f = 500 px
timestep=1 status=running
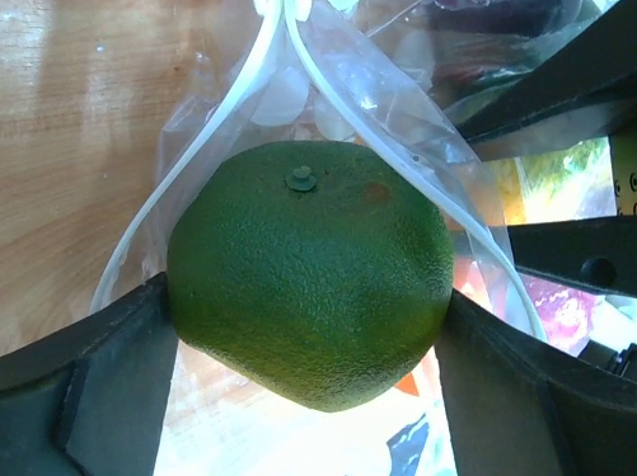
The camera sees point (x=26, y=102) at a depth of 10.9 centimeters.
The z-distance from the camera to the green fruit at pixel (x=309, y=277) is 10.6 centimeters.
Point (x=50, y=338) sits 9.4 centimeters from the camera.
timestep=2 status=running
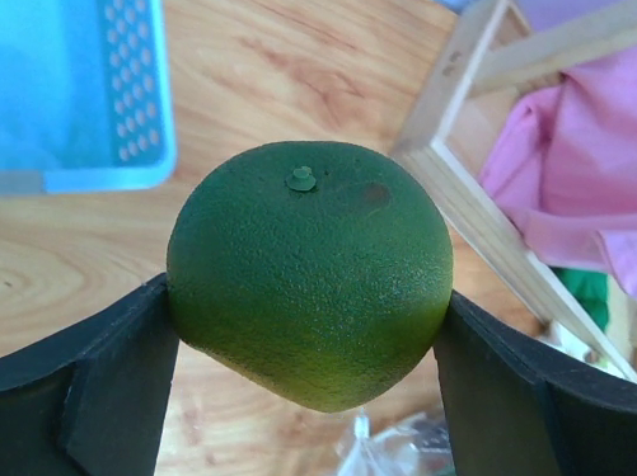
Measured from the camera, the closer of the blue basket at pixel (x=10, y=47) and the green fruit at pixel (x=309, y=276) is the green fruit.
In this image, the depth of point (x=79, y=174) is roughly 23.1 centimeters.
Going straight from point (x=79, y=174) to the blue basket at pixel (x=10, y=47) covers 12.3 centimeters.
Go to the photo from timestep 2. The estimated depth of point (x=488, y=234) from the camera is 51.2 centimeters.
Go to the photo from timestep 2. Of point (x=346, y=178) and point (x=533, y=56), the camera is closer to point (x=346, y=178).
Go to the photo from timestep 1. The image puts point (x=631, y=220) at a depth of 12.1 centimeters.
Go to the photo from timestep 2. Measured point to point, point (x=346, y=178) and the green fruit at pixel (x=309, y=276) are 2.6 centimeters apart.
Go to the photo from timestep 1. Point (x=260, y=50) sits 11.2 centimeters from the camera.
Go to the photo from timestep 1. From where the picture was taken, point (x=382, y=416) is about 30.9 centimeters away.
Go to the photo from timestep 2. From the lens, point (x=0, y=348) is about 27.9 centimeters away.
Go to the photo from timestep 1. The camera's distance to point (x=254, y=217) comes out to 11.0 centimeters.
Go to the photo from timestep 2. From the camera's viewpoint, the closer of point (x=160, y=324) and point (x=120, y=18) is point (x=160, y=324).
